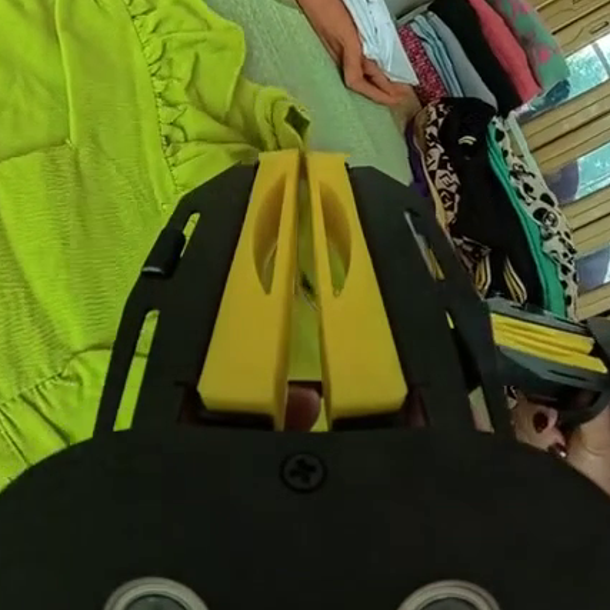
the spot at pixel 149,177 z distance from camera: 23.0 cm.
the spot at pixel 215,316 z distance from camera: 8.0 cm.
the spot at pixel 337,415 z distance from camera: 7.1 cm.
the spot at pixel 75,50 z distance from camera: 18.6 cm.
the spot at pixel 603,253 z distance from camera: 145.5 cm.
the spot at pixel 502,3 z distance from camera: 86.4 cm.
